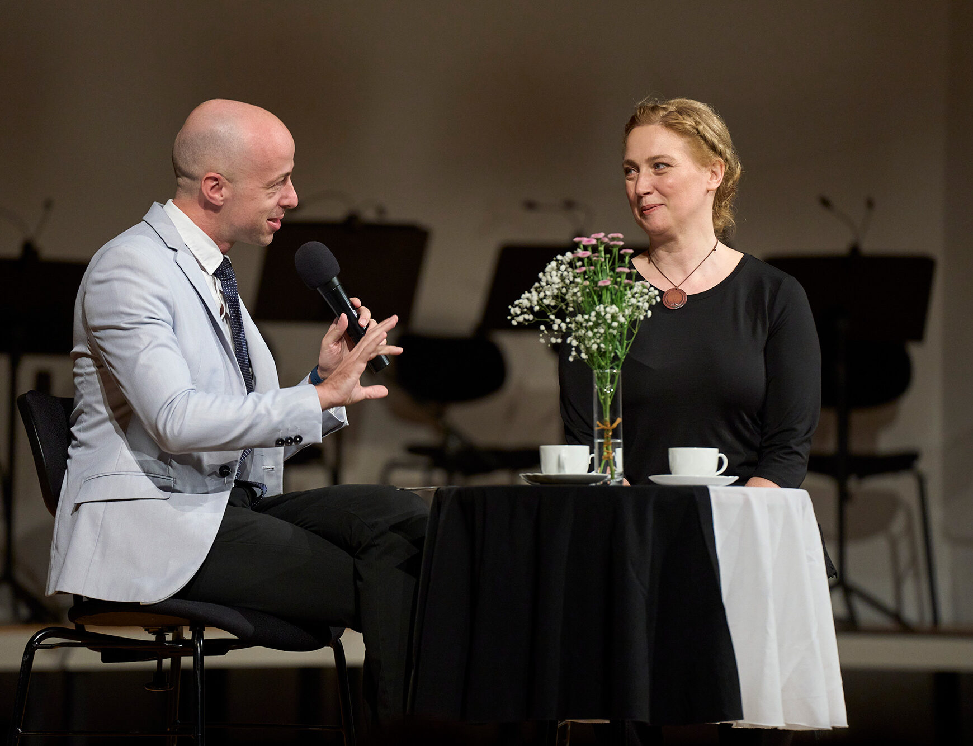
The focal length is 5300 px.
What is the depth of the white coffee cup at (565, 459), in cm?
773.7
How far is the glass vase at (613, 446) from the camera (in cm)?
780.3
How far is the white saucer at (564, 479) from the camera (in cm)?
770.3
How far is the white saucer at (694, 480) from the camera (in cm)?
768.5
